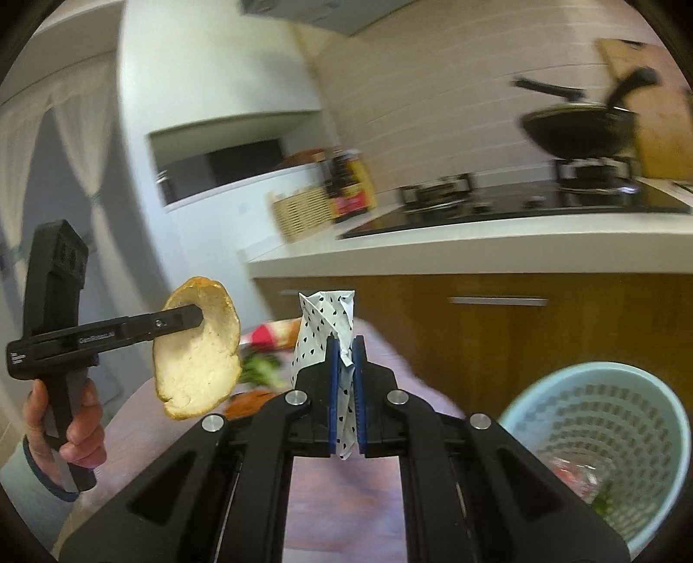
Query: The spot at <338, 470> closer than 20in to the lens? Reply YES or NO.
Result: YES.
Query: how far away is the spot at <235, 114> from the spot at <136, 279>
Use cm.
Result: Best guess: 71.8cm.
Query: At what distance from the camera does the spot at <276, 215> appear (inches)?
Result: Around 33.8in.
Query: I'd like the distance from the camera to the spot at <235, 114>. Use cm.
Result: Close to 73.6cm.
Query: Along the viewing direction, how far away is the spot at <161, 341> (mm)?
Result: The camera is 169mm from the spot at <161, 341>.
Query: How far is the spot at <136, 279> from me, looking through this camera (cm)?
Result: 79.7cm.
